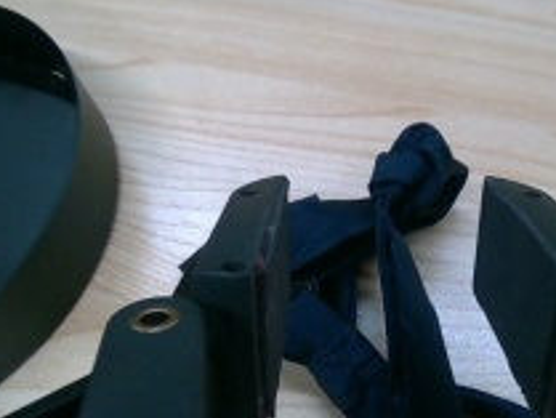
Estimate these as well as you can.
The distance from the camera to point (536, 211) comes out to 9 cm.
The distance between the lens and point (139, 155) is 21 cm.
Of the pair point (1, 67) and point (65, 312), the one farther out is point (1, 67).
Relative to point (113, 366), point (307, 158) is further back by 14 cm.
Point (110, 158) and point (307, 158) sit about 7 cm from each other.
